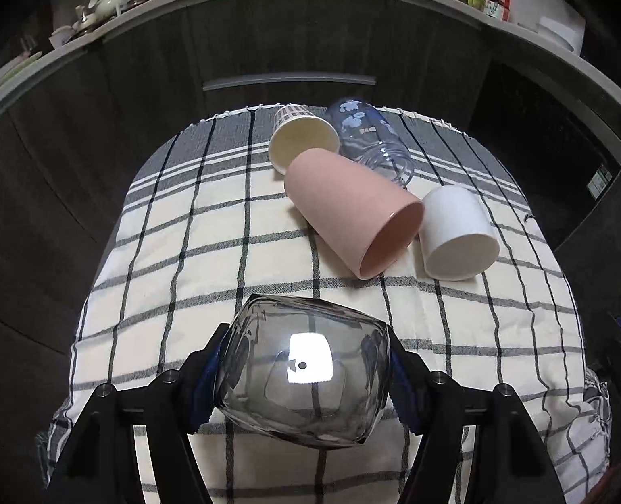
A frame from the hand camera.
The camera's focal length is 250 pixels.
Hey, which is nearer the camera, the white cup at (457, 234) or the checked cloth at (211, 242)? Answer: the white cup
Does the pink cup at (352, 214) lie beyond 3 inches of the camera? (Y/N) Answer: Y
Tell me the distance from the camera to the cream paper cup at (301, 139). Answer: about 8.9 inches
What's the camera's distance to the spot at (405, 293)? Answer: about 7.4 inches
